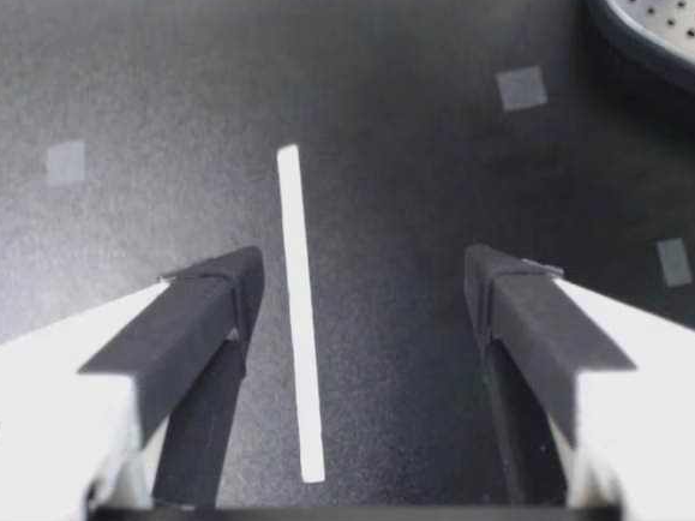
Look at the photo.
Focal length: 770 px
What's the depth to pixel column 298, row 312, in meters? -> 0.327 meters
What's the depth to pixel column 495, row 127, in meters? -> 0.339 meters
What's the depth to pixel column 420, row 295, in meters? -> 0.321 meters
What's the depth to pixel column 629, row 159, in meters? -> 0.326 meters
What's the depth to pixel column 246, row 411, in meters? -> 0.317 meters
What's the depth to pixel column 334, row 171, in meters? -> 0.344 meters
